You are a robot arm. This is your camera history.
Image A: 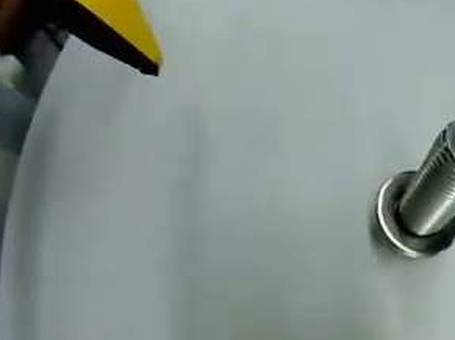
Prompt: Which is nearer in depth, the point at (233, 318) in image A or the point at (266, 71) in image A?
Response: the point at (233, 318) in image A

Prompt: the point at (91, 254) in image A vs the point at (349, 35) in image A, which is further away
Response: the point at (349, 35) in image A

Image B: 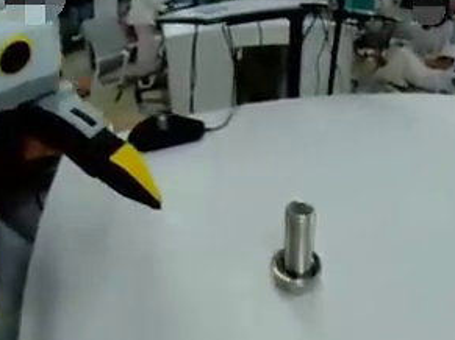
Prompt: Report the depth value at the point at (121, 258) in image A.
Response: 6.0 inches

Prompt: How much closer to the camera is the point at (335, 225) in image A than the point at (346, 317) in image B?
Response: 2.6 inches

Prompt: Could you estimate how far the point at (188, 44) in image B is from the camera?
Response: 78.3 inches

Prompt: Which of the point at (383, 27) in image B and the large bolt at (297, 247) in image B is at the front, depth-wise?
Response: the large bolt at (297, 247) in image B

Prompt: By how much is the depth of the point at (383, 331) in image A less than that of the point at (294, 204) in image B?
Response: 3.8 inches

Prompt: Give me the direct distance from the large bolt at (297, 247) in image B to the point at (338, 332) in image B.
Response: 2.5 inches

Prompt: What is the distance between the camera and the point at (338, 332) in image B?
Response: 7.4 inches

